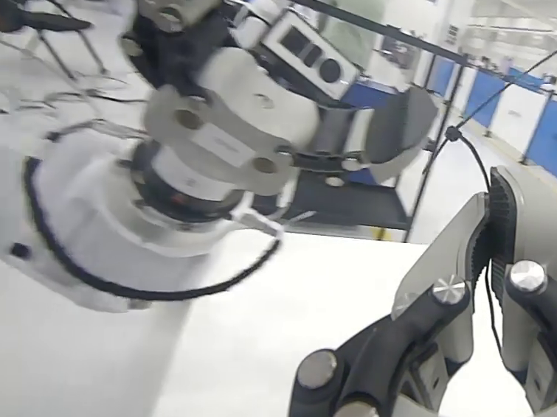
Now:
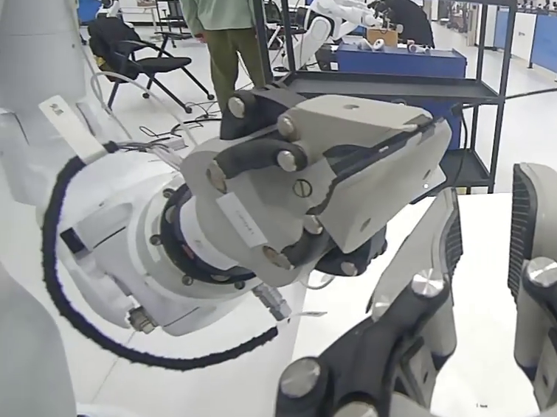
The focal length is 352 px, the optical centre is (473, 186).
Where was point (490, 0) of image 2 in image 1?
[442, 51]
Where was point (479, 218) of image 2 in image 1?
[398, 269]
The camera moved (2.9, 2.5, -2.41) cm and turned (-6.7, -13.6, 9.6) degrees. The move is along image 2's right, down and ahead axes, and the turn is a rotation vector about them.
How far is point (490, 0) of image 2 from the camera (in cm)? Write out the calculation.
In image 1: (442, 51)
Lens distortion: small
Corrected for the turn = (442, 51) rotated by (6.7, 13.6, -9.6) degrees = (499, 2)
Disparity in x = 499 - 490 = 9 px, too small to triangulate
Depth by eye ≈ 118.4 cm
